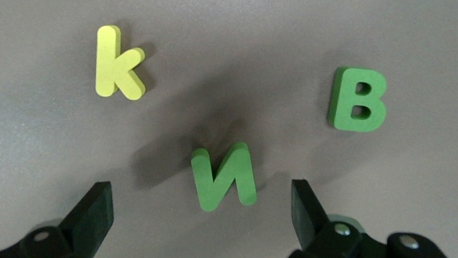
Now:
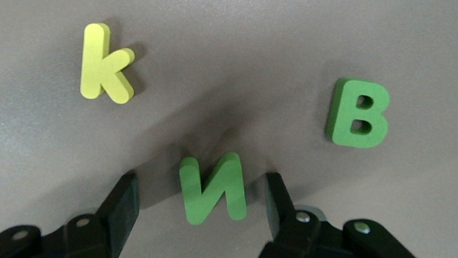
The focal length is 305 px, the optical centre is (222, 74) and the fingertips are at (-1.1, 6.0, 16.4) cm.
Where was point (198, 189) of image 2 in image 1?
[210, 178]
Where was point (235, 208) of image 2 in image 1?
[245, 194]
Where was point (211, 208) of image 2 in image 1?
[223, 196]
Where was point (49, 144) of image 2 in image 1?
[67, 141]
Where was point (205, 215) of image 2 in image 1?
[217, 203]
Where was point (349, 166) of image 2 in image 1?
[351, 150]
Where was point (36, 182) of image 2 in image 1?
[56, 178]
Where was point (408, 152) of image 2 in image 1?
[407, 134]
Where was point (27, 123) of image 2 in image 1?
[46, 123]
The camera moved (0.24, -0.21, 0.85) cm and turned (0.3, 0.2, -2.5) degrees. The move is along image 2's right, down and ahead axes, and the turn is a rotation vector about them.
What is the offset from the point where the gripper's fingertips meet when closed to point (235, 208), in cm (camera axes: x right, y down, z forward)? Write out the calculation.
Same point in image 1: (245, 194)
Lens distortion: small
With the camera's turn undone = (245, 194) rotated by (-0.3, -0.2, 2.5) degrees = (239, 197)
Parallax in y = 197 − 208 = -11 px
Pixels from centre = 197 − 74 = 123 px
Depth = (focal length × move down − pixels from centre × move ahead) ÷ parallax = (305 × (-0.21) − 123 × 0.85) ÷ (-11) = (-64.05 − 104.55) ÷ (-11) = -168.6 ÷ (-11) = 15.3 cm
Right of the camera = (x − centre x) × depth ÷ focal length = (235 − 222) × 15.3 ÷ 305 = 0.7 cm
Down from the camera = (y − centre y) × depth ÷ focal length = (208 − 74) × 15.3 ÷ 305 = 6.7 cm
From the fingertips = (right, down, depth) − fingertips = (0.7, 6.7, 15.3) − (-1.1, 6.0, 16.4) = (1.8, 0.7, -1.1) cm
Is that point where the fingertips would close? yes
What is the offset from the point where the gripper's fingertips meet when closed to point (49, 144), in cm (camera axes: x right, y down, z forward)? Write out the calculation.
Same point in image 1: (67, 141)
Lens distortion: small
With the camera's turn undone = (67, 141) rotated by (-0.3, -0.2, 2.5) degrees = (63, 136)
Parallax in x = 63 − 49 = 14 px
Pixels from centre = 63 − 222 = -159 px
Depth = (focal length × move right − pixels from centre × move ahead) ÷ parallax = (305 × 0.24 − (-159) × 0.85) ÷ 14 = (73.2 − (-135.15)) ÷ 14 = 208.35 ÷ 14 = 14.9 cm
Right of the camera = (x − centre x) × depth ÷ focal length = (49 − 222) × 14.9 ÷ 305 = -8.5 cm
Down from the camera = (y − centre y) × depth ÷ focal length = (144 − 74) × 14.9 ÷ 305 = 3.4 cm
From the fingertips = (right, down, depth) − fingertips = (-8.5, 3.4, 14.9) − (-1.1, 6.0, 16.4) = (-7.4, -2.6, -1.5) cm
Is that point where the fingertips would close? no
